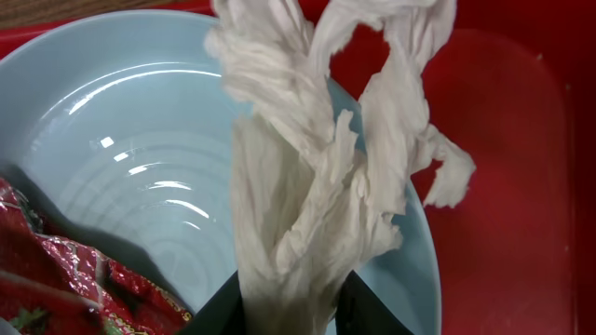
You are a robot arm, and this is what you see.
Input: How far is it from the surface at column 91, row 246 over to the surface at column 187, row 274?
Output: 41 mm
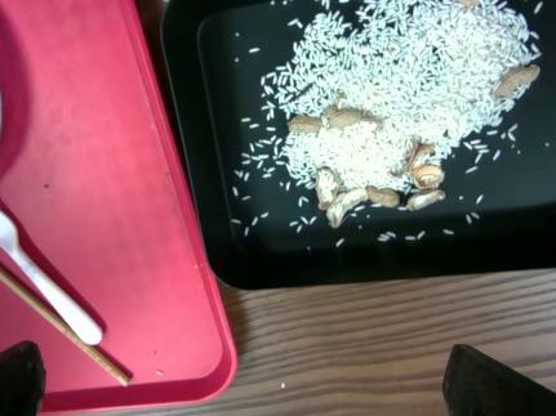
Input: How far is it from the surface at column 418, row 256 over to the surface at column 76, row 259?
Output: 258 mm
